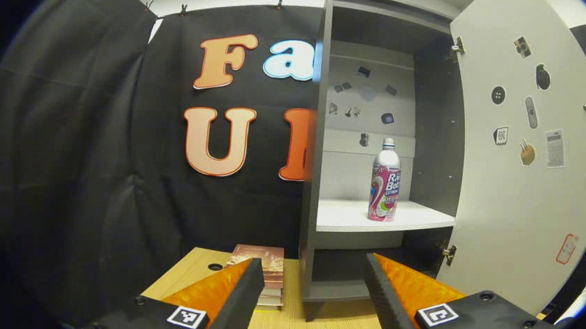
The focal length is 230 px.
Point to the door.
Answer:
(529, 184)

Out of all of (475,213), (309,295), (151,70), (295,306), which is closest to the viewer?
(475,213)

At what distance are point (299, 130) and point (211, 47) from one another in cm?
59.4

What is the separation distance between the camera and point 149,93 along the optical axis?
0.82 meters

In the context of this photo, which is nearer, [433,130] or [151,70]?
[433,130]

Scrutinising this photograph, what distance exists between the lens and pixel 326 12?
385 mm

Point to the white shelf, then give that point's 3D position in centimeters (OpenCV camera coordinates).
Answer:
(354,216), at (13.4, 13.1, 46.4)

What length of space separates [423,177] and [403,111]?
0.26 m

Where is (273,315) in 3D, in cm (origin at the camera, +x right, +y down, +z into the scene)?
(-6.2, 46.0, 47.1)

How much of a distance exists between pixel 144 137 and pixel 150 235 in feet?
1.68

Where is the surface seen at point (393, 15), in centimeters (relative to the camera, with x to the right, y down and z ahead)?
(24.2, -42.5, 39.9)

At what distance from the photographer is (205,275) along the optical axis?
2.074 ft

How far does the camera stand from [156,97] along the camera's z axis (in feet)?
2.71

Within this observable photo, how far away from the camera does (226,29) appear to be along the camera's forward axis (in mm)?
826

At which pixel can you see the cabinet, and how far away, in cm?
[386, 16], 40.8 cm

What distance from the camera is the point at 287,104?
82.8 cm

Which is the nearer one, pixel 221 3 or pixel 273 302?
pixel 273 302

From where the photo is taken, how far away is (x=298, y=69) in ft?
2.75

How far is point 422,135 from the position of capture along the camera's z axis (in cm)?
60.7

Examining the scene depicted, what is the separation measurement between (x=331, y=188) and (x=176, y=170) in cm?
63.5
